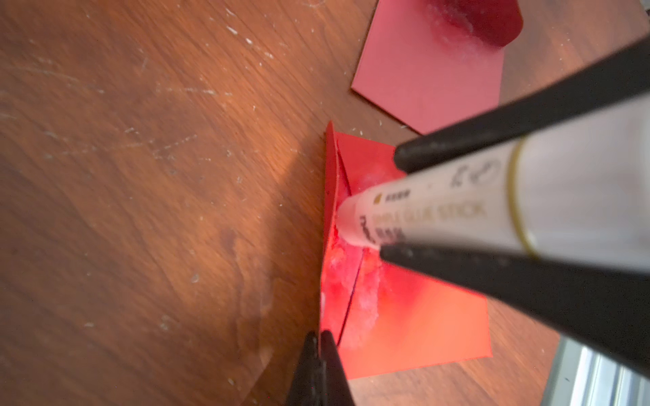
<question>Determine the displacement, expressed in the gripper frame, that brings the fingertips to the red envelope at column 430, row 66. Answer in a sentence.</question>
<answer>Move the gripper 7.3 centimeters right, 9.9 centimeters up and 11.2 centimeters forward.</answer>
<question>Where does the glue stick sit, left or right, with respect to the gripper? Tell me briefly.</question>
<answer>That's right.</answer>
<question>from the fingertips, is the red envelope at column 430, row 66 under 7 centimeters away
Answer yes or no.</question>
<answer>no</answer>
